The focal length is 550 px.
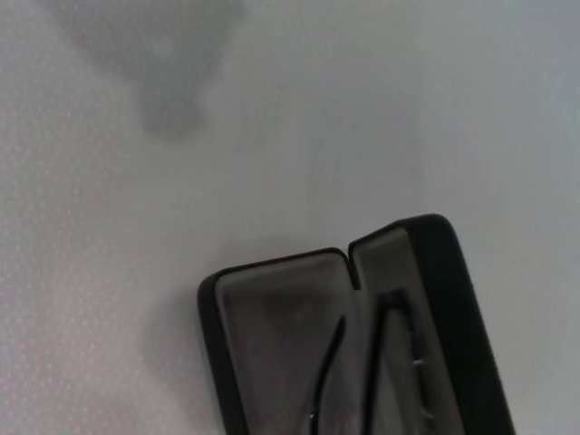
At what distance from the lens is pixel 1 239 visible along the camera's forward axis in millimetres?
156

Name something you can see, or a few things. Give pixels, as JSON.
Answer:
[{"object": "black glasses", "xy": [372, 372]}, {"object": "case", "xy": [272, 335]}]
